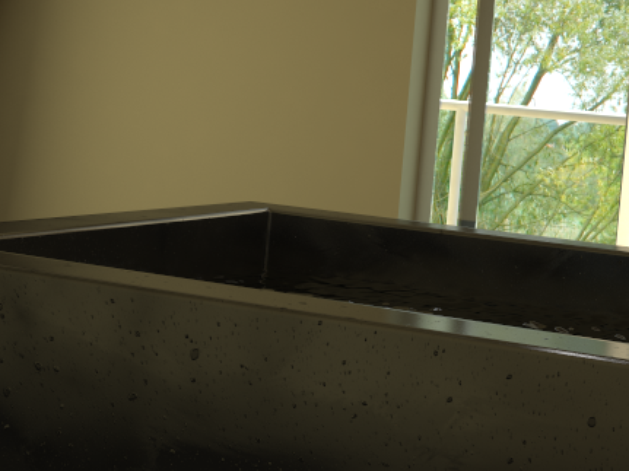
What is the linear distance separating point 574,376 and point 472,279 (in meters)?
1.07

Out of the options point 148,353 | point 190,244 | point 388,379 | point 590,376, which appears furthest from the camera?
point 190,244

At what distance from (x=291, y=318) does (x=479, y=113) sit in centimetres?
351

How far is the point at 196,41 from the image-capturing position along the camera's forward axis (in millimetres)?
5130

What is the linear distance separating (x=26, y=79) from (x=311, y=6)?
4.38ft

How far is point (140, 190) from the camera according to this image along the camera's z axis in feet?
17.3

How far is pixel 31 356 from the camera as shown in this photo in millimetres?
1537

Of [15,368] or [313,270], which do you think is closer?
[15,368]

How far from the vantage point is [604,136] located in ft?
15.1

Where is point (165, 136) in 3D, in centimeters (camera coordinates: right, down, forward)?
(-59, -40, 522)

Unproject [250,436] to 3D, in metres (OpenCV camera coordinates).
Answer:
(-0.07, 0.21, 1.42)

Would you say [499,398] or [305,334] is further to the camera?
[305,334]

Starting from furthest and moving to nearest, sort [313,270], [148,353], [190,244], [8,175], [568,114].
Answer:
[8,175] → [568,114] → [313,270] → [190,244] → [148,353]

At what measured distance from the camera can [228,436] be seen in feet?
4.68

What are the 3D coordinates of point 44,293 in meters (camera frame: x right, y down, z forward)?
(-0.30, 0.06, 1.53)

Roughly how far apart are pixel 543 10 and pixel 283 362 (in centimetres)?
351

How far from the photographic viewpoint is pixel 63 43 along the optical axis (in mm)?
5409

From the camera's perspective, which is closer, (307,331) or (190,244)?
(307,331)

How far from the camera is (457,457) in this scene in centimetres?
131

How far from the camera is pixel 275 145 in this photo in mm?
5002

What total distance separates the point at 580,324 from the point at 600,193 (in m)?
2.57

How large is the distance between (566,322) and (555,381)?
855mm

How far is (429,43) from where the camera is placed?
15.9 ft
